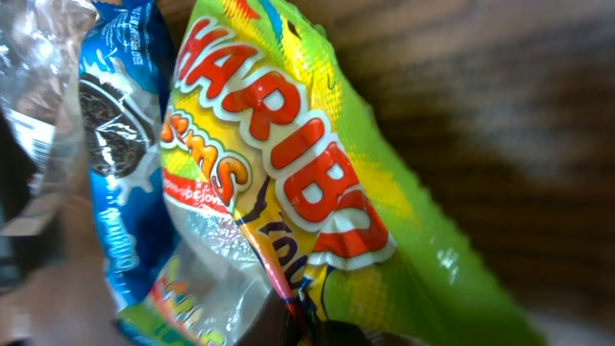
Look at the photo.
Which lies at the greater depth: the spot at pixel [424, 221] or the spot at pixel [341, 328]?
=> The spot at pixel [424, 221]
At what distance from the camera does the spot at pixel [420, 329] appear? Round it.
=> Approximately 0.08m
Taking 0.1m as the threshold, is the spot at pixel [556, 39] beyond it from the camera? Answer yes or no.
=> No
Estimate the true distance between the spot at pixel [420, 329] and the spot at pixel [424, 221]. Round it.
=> Approximately 0.03m
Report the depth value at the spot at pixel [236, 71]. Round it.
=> Approximately 0.09m
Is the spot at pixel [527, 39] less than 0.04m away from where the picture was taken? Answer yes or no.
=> No
